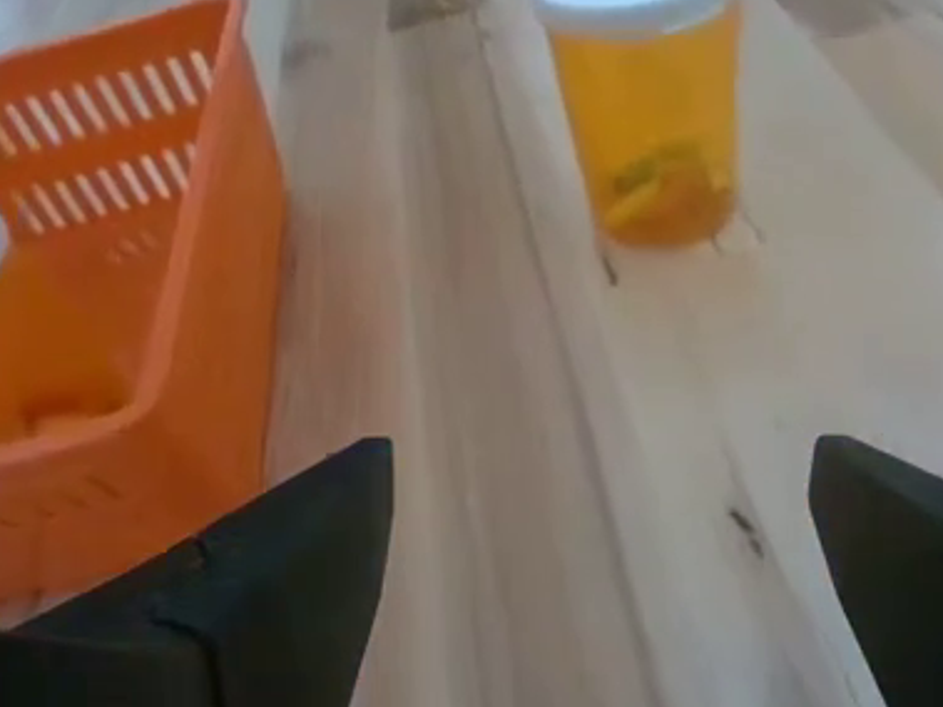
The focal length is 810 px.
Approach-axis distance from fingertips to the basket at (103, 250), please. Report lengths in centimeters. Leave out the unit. 14.6
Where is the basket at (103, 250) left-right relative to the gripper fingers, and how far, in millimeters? left: 144
